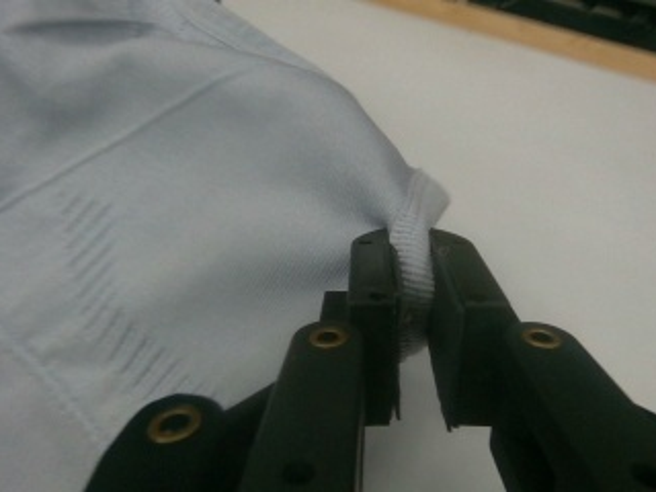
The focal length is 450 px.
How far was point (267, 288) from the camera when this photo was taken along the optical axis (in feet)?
0.490

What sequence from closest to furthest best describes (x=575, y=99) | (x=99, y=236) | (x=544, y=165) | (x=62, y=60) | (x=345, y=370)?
(x=345, y=370), (x=99, y=236), (x=62, y=60), (x=544, y=165), (x=575, y=99)

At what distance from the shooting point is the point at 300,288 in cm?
14.2

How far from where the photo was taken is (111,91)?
0.204m

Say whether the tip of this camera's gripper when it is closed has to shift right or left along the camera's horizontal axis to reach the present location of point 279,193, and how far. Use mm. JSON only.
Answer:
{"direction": "left", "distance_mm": 35}

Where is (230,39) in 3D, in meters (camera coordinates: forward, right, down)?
(0.194, -0.041, -0.088)

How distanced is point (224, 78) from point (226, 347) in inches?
4.13

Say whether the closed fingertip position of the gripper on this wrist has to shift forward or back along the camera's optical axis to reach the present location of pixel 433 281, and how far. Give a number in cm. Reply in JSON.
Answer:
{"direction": "back", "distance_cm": 1.8}

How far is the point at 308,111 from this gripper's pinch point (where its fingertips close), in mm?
76

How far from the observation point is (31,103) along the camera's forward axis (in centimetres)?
21.6

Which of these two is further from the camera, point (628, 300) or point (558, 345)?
point (628, 300)

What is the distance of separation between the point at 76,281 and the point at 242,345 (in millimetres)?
81

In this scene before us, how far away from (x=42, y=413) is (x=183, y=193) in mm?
88

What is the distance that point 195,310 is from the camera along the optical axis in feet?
0.538

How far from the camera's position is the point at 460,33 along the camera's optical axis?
36.5cm

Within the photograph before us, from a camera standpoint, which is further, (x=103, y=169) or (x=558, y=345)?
(x=103, y=169)

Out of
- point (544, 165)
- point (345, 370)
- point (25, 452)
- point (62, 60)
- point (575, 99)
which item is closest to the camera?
point (345, 370)

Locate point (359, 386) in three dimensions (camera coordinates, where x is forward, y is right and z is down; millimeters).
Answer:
(61, 4, 19)

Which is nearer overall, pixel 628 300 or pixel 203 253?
pixel 203 253

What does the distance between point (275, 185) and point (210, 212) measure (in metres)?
0.030

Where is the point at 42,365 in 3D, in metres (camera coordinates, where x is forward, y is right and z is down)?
(0.166, -0.101, 0.043)

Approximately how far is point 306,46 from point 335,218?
0.814ft

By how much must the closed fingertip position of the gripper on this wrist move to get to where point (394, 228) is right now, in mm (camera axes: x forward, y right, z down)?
(2, -1, -11)

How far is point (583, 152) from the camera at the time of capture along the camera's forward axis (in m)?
0.272

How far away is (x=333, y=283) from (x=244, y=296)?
3.6 cm

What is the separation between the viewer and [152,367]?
0.159 m

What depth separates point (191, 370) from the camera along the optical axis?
0.501 ft
